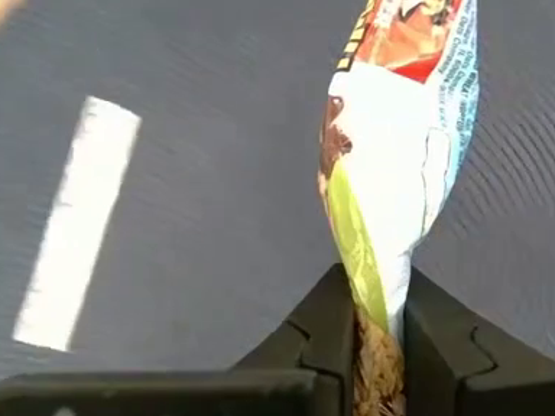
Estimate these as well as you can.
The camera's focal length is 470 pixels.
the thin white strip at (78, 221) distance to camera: 7.4 inches
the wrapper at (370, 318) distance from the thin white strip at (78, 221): 5.6 inches
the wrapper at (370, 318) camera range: 3.0 inches
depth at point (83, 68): 7.6 inches
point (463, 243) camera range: 7.8 inches
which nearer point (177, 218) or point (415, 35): Point (415, 35)
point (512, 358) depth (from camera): 2.3 inches
